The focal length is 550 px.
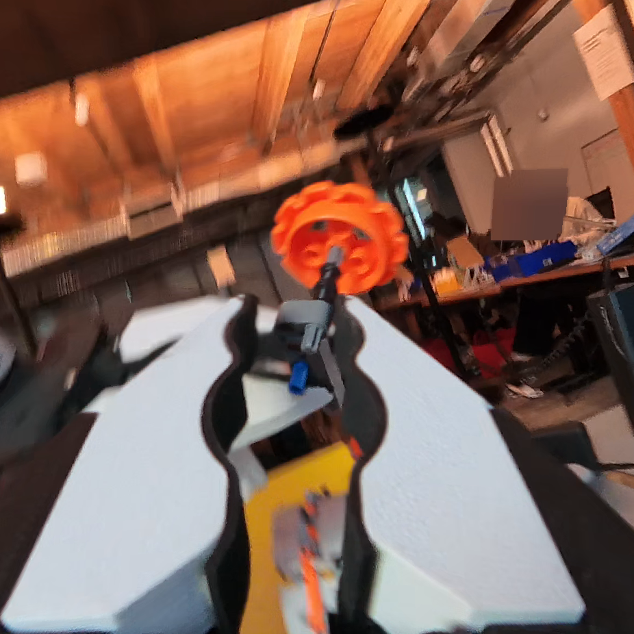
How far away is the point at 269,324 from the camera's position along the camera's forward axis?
0.163 m

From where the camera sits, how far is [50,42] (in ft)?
9.397

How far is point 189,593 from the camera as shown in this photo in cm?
6.6

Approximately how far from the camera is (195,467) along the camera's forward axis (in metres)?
0.081

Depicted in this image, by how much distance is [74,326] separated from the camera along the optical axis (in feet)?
0.804

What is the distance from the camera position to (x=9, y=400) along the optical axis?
0.761 feet

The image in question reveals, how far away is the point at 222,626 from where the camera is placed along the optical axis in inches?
2.87
